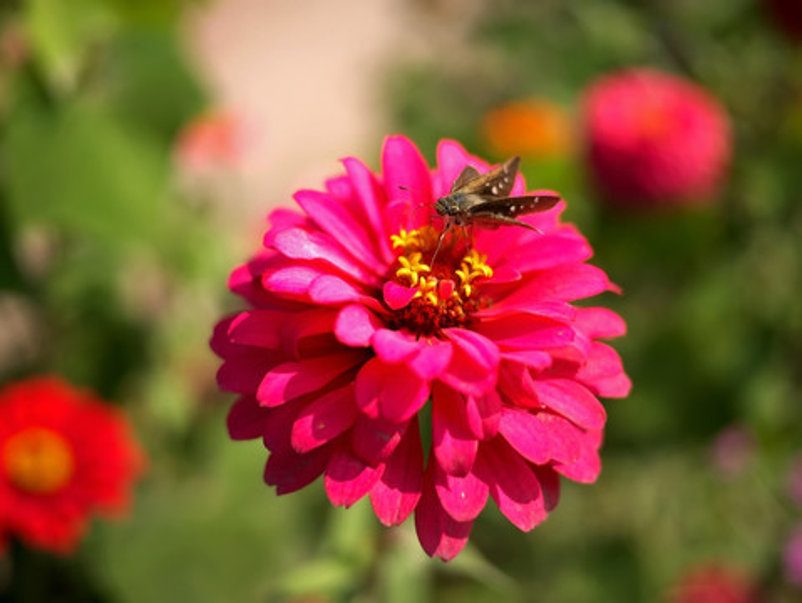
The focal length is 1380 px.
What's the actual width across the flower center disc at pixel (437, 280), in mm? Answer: approximately 19mm
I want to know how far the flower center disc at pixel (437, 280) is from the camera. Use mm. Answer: approximately 254mm
